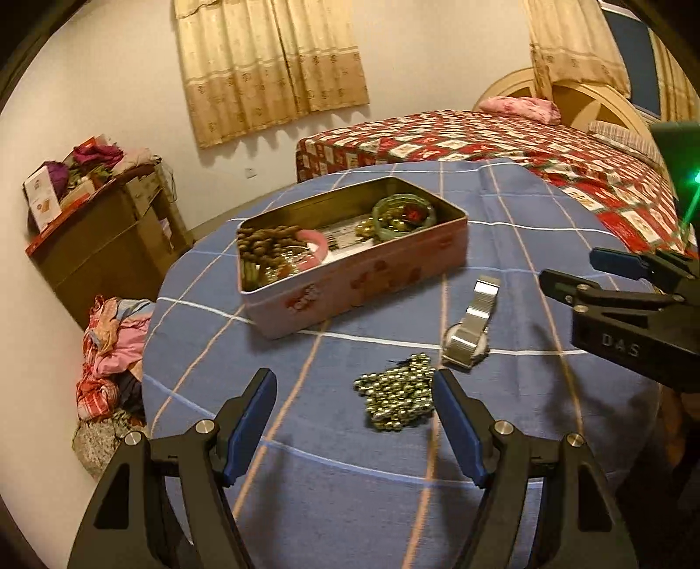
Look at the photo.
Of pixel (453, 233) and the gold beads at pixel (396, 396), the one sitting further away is pixel (453, 233).
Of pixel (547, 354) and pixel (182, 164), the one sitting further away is pixel (182, 164).
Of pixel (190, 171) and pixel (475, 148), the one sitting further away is pixel (190, 171).
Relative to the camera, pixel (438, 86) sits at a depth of 2.153 meters.
